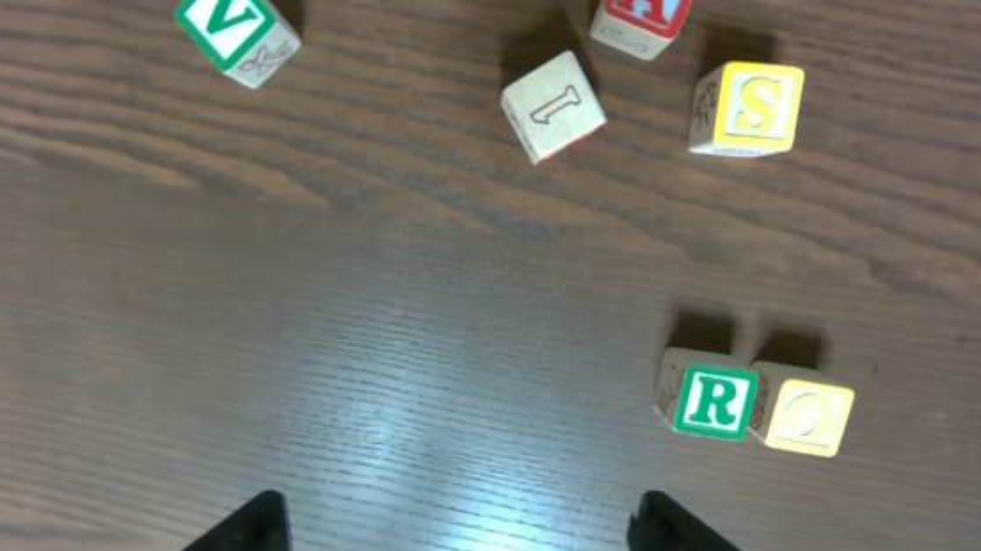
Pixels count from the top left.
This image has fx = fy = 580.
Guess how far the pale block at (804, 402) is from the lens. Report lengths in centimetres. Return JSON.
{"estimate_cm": 23.3}
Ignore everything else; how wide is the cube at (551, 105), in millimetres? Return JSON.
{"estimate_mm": 31}
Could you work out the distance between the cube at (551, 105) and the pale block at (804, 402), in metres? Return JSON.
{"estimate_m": 0.156}
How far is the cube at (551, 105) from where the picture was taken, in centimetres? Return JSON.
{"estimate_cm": 21.7}
